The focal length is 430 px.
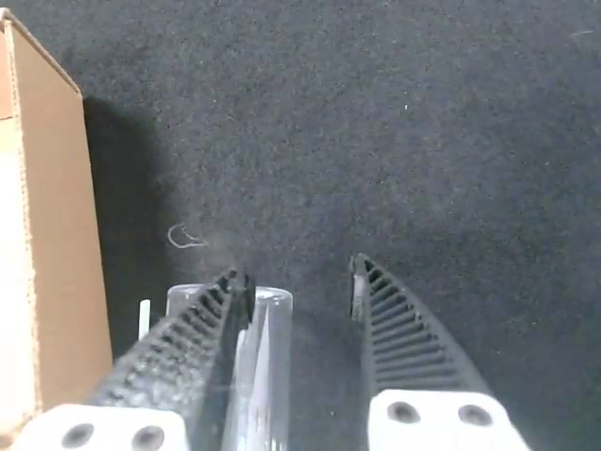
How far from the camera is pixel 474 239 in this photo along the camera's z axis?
164mm

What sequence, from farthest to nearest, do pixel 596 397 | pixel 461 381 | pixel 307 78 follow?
pixel 307 78
pixel 596 397
pixel 461 381

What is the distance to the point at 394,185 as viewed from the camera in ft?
0.56

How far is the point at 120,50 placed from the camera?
19.4cm

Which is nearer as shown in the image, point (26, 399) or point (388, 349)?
point (388, 349)

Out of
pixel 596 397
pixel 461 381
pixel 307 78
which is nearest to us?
pixel 461 381

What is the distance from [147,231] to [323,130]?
0.274 feet

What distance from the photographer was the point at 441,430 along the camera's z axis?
0.252ft

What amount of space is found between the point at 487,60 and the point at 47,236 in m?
0.18

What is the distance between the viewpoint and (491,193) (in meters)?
0.17

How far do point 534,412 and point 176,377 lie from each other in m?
0.13

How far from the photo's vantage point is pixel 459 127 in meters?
0.17

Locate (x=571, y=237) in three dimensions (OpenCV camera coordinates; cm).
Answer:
(10.4, 0.7, 16.1)

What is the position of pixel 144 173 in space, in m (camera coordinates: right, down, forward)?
(-0.063, -0.020, 0.180)

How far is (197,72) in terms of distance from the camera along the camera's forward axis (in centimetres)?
18.9

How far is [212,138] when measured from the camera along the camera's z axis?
18.1cm

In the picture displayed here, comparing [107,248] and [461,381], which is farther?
[107,248]

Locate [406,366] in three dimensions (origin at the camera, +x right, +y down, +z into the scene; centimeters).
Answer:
(2.5, 3.3, 9.5)

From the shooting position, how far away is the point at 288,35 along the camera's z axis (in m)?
0.19

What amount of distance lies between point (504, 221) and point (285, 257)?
0.281ft

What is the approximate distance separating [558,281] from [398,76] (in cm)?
10.2

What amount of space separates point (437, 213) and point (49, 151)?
0.469 ft

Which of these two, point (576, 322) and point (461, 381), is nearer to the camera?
point (461, 381)
